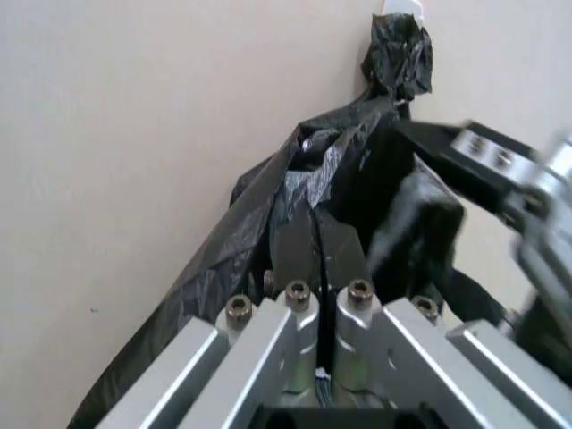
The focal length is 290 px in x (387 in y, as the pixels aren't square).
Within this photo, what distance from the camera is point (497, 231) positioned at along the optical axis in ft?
1.438

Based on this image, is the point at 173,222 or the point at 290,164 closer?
the point at 290,164

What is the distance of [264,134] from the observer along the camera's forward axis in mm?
316

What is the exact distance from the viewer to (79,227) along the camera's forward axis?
28.6 centimetres

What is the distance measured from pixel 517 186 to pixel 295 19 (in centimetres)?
24.4

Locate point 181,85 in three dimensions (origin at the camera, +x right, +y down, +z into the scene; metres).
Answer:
(-0.104, -0.096, 0.285)

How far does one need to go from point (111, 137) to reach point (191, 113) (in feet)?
0.256

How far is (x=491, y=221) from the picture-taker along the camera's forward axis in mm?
432

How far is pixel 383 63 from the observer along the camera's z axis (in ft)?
1.021

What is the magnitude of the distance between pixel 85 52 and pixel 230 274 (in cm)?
24.4

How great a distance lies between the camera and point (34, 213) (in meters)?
0.273

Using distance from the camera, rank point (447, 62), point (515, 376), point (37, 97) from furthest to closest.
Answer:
point (447, 62), point (37, 97), point (515, 376)

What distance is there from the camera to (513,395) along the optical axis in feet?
0.214

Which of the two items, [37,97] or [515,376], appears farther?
[37,97]

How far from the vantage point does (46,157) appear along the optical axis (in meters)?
0.266

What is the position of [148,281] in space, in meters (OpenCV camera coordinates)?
(-0.151, 0.054, 0.315)

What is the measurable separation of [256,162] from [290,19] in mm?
116

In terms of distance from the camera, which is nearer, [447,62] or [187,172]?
[187,172]

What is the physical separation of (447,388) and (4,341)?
398mm

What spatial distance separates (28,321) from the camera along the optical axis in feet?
0.955

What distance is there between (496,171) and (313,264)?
0.093 metres

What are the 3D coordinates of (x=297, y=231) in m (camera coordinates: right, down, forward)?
(0.004, 0.005, 0.120)

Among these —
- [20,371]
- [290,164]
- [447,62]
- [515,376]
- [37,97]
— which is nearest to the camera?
[515,376]
